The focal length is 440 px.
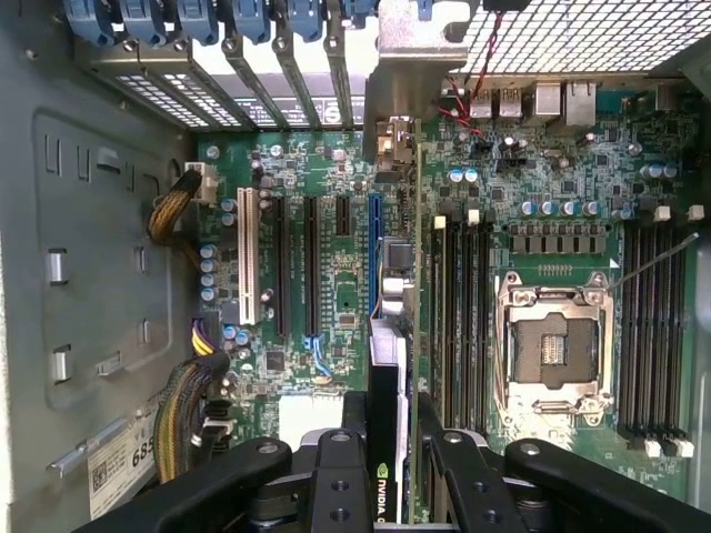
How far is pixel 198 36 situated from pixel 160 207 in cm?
8.6

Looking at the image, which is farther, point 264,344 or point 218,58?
point 264,344

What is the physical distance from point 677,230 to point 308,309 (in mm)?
239

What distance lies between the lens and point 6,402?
14.7 cm

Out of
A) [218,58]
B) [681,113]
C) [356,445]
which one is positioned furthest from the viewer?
[681,113]

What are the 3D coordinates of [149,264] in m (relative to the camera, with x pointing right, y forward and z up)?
(-0.113, 0.239, 0.003)

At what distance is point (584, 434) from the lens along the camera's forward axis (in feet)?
0.942

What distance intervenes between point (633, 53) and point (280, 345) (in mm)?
256

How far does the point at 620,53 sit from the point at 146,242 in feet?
0.860

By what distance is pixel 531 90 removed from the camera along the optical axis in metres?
0.256

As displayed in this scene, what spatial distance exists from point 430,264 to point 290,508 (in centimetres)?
20.1

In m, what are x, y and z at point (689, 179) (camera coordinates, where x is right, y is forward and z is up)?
(0.212, 0.277, 0.059)

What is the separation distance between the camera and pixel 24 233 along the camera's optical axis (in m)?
0.152

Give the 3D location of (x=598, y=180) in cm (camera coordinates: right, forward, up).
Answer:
(15.4, 27.8, 5.8)

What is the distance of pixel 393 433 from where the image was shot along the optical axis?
5.48 inches

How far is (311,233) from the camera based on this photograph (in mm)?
281

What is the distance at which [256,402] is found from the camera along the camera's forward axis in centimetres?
29.2

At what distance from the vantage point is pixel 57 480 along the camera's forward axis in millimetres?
170

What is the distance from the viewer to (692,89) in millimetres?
260

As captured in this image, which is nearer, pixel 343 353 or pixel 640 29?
pixel 640 29

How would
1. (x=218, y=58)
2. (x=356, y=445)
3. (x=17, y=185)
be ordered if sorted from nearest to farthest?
(x=356, y=445) → (x=17, y=185) → (x=218, y=58)

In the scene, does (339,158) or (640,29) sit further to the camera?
(339,158)

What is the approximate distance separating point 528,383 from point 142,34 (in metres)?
0.279
